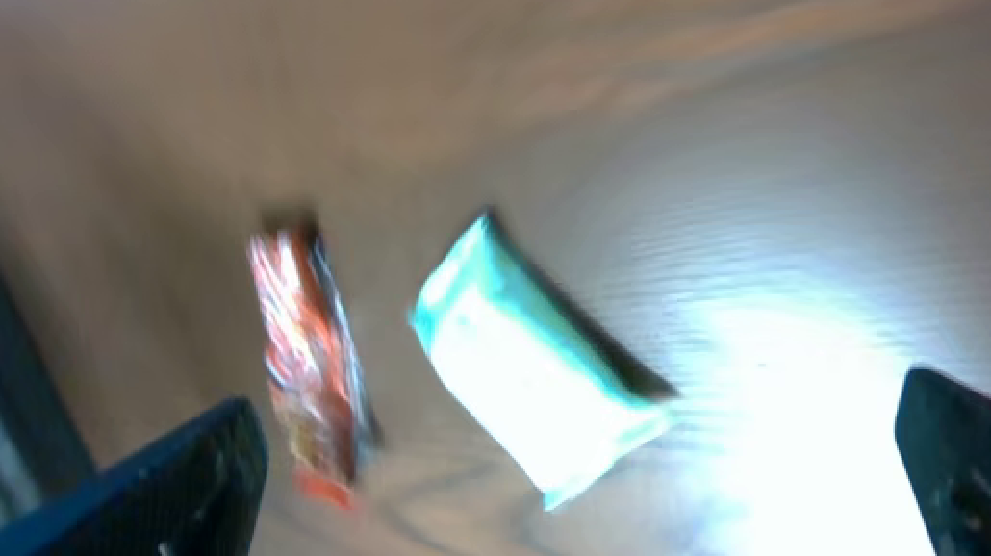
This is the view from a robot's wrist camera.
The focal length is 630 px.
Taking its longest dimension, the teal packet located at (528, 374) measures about 129 mm.
